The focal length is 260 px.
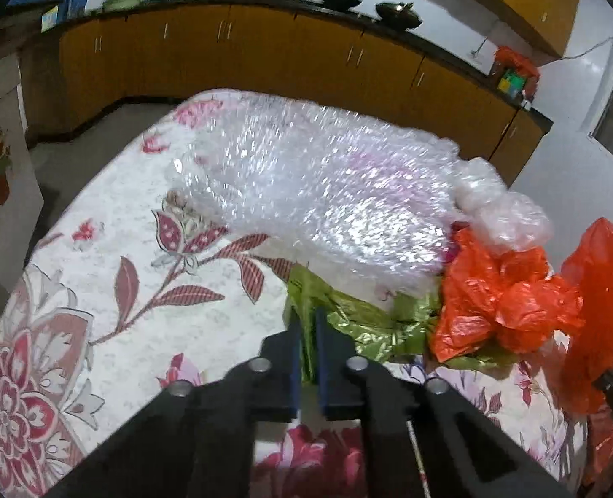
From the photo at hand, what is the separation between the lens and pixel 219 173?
0.199 meters

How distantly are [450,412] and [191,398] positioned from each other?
0.075 meters

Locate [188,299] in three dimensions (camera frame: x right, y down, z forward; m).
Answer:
(-0.063, 0.027, 0.127)

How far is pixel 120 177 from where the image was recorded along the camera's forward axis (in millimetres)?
174

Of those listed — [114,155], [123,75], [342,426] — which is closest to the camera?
[342,426]

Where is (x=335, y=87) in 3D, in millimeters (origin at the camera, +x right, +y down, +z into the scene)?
(166, -939, 1286)

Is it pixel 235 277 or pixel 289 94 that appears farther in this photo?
pixel 289 94

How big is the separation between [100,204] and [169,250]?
0.268 ft

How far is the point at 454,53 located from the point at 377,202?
88.36 inches

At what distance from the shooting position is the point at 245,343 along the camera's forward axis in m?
0.121

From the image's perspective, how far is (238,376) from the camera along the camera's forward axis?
2.81 inches

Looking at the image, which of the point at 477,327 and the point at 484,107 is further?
the point at 484,107

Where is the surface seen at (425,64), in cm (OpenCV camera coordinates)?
(68.6, -106.9, 110.1)

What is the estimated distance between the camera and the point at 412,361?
0.134m

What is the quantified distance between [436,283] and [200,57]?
1.691m

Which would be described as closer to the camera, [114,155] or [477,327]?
[477,327]

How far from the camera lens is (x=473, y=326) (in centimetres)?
12.8

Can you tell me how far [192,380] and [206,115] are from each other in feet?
0.957

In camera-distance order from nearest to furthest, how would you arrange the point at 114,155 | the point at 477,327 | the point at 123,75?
1. the point at 477,327
2. the point at 114,155
3. the point at 123,75

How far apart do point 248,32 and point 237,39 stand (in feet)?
0.256

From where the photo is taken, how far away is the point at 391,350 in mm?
117

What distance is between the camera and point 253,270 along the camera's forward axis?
15.1 cm

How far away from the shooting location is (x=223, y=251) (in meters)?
0.154
